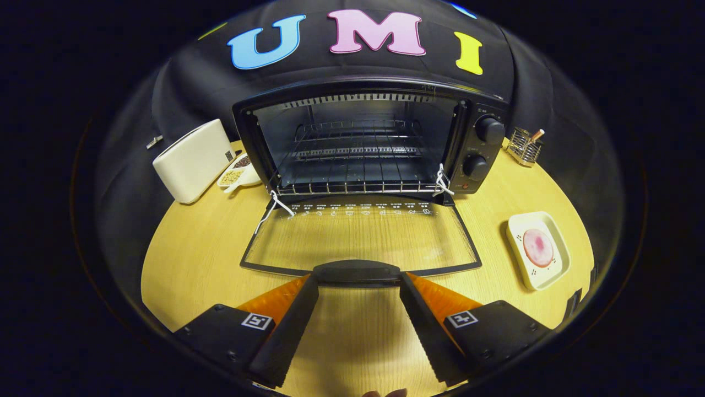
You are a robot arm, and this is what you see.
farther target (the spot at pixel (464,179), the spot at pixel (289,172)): spot at pixel (289,172)
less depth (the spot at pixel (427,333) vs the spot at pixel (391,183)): spot at pixel (427,333)
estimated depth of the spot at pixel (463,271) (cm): 18.7
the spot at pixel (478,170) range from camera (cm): 20.1
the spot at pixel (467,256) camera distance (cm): 20.3
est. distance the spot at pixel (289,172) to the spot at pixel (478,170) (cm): 28.9
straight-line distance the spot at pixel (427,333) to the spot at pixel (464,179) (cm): 23.8
